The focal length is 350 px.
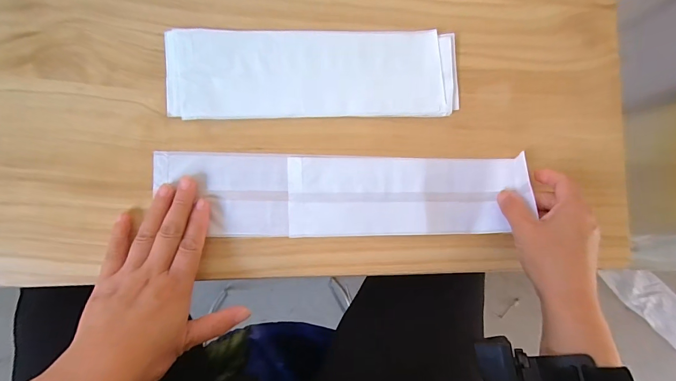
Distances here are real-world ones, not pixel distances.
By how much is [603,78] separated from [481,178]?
0.196m

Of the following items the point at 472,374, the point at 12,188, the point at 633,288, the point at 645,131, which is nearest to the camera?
the point at 12,188

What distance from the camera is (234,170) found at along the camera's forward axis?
0.319 m

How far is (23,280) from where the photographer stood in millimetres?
290

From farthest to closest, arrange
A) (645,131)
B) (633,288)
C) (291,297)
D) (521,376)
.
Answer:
1. (633,288)
2. (291,297)
3. (645,131)
4. (521,376)

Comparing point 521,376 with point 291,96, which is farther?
point 291,96

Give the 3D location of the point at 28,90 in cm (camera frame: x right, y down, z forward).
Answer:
(-26.4, -8.5, 29.7)

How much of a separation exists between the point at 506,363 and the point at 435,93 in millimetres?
247

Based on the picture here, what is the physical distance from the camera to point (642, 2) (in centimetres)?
52.5

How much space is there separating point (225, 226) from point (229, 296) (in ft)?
1.734

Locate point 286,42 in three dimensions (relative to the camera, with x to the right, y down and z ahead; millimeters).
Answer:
(-49, -142, 334)

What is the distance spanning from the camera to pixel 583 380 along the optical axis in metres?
0.231

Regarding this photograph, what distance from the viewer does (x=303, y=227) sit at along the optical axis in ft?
1.066

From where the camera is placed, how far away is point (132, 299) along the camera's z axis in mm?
255

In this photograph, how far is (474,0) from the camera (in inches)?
14.53

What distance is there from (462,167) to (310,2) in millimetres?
224

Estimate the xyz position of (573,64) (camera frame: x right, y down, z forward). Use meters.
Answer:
(0.260, -0.139, 0.384)

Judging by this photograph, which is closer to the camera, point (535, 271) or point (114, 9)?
point (535, 271)

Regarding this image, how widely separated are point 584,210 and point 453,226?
10.8 centimetres

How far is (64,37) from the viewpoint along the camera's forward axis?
30.5cm

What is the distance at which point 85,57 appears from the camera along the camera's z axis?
30.7cm

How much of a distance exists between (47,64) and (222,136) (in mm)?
157

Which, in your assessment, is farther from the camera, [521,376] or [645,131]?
[645,131]
